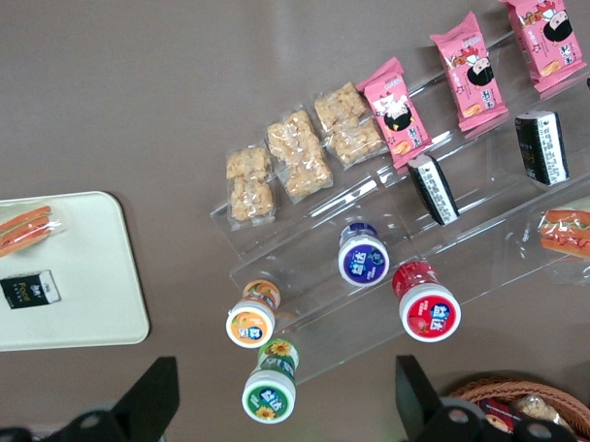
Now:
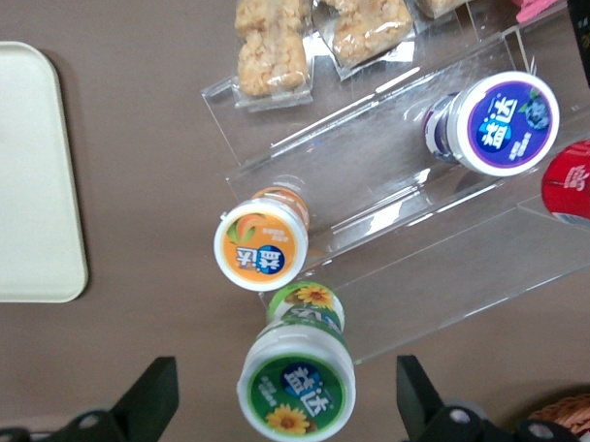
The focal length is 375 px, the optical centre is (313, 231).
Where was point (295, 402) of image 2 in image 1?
[267, 405]
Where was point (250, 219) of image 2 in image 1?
[243, 315]
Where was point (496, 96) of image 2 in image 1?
[355, 252]
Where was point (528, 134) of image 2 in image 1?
[374, 267]
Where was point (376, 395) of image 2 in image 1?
[344, 389]
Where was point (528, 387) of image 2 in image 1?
[445, 377]
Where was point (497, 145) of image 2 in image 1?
[359, 273]
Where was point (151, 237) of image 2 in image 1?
[188, 299]
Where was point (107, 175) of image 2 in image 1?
[156, 263]
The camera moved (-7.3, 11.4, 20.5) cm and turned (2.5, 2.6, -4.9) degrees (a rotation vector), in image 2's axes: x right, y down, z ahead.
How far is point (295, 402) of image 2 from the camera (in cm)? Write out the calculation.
In image 1: (267, 405)
Lens distortion: small
Without the rotation = (267, 405) rotated by (-2.5, -2.6, 4.9) degrees = (233, 421)
Disparity in x = 233 - 295 = -62 px
Pixels from centre = 233 - 313 = -80 px
Depth = (focal length * move right - pixels from centre * move ahead) / disparity = (375 * (-7.3) - (-80) * 20.5) / (-62) = (-2737.5 - (-1640)) / (-62) = -1097.5 / (-62) = 17.7 cm
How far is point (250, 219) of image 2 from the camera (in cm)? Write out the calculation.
In image 1: (243, 315)
Lens distortion: small
Without the rotation = (243, 315) rotated by (-2.5, -2.6, 4.9) degrees = (217, 326)
Disparity in y = 326 - 219 = 107 px
Pixels from centre = 326 - 231 = 95 px
Depth = (focal length * move down - pixels from centre * move ahead) / disparity = (375 * 11.4 - 95 * 20.5) / 107 = (4275 - 1947.5) / 107 = 2327.5 / 107 = 21.8 cm
